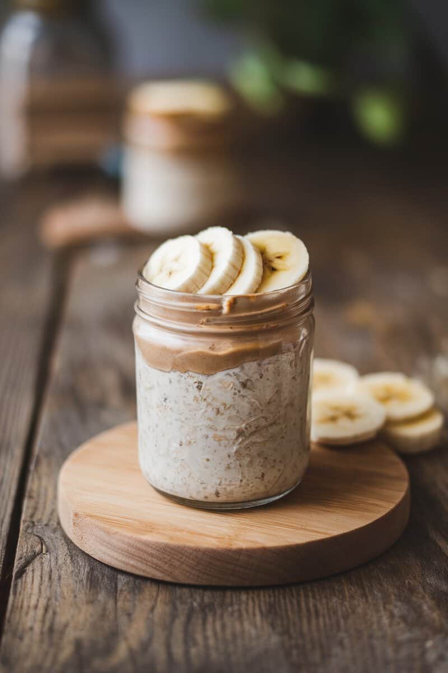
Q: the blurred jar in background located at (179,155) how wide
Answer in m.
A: That'd be about 0.08 metres.
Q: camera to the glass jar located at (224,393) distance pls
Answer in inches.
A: Somewhere near 18 inches.
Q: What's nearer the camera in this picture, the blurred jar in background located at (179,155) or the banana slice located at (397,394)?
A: The banana slice, I think.
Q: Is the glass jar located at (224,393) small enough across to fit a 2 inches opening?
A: Nope.
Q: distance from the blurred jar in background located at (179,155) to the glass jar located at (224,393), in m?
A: My estimate is 0.37 metres.
